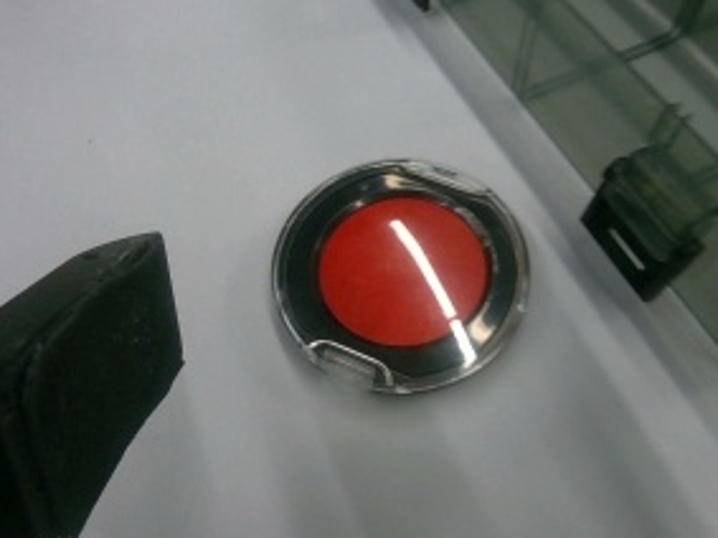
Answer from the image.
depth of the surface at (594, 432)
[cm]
11.8

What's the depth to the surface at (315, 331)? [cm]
12.7

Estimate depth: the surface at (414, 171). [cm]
14.3

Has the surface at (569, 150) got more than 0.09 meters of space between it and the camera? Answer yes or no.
Yes.

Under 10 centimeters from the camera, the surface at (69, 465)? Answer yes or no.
Yes.

